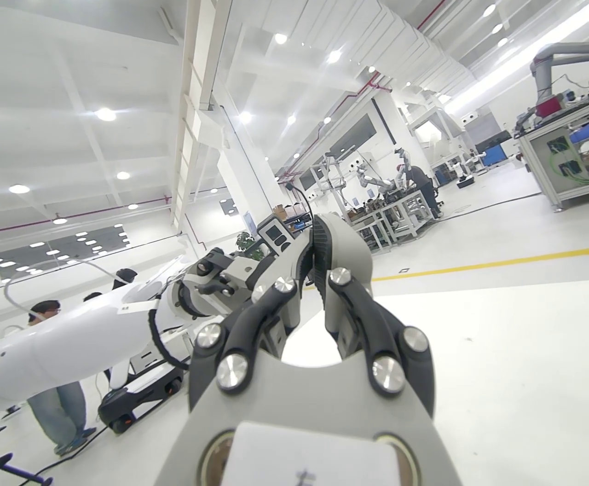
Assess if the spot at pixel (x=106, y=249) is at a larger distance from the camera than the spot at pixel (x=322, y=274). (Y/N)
Y
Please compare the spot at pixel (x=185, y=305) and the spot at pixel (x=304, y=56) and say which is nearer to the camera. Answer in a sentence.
In this photo, of the spot at pixel (x=185, y=305) and the spot at pixel (x=304, y=56), the one closer to the camera is the spot at pixel (x=185, y=305).
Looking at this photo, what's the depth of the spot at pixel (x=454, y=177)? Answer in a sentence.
The picture puts the spot at pixel (x=454, y=177) at a depth of 591cm.
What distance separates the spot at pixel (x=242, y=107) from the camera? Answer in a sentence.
Measured from the camera, the spot at pixel (x=242, y=107) is 412cm away.
